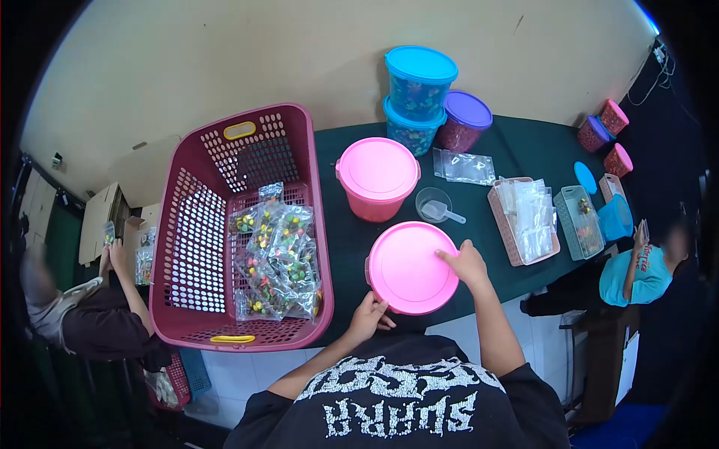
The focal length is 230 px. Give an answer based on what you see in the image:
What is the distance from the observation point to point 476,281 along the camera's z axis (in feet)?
1.308

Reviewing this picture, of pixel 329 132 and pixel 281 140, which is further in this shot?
pixel 329 132

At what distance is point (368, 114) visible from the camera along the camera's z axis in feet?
2.681

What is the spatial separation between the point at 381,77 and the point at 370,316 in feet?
2.611

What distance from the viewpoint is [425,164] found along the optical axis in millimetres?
831

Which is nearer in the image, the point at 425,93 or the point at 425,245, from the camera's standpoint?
the point at 425,245

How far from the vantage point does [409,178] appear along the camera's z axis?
1.936 feet

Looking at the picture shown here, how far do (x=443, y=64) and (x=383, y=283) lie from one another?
626 millimetres

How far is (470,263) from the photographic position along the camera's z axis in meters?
0.432

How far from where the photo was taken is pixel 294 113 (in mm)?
525

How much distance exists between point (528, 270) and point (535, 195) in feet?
0.908

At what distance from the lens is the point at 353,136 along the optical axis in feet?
2.752

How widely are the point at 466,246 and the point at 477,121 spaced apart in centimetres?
51.2

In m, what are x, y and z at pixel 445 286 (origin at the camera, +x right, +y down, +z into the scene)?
(0.183, 0.130, 0.478)

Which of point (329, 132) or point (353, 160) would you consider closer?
point (353, 160)

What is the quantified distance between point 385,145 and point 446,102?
1.200ft

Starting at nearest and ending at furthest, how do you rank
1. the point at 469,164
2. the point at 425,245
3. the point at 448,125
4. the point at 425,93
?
the point at 425,245 → the point at 425,93 → the point at 448,125 → the point at 469,164

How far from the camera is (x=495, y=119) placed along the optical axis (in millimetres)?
912

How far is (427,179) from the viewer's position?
80.5 centimetres

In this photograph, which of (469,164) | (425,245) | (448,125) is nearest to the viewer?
(425,245)

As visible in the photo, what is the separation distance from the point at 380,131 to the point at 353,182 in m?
0.446

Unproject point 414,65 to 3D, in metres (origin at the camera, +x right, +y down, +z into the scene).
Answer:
(0.145, -0.461, 0.518)

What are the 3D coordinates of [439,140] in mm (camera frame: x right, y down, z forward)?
(297, -345, 823)
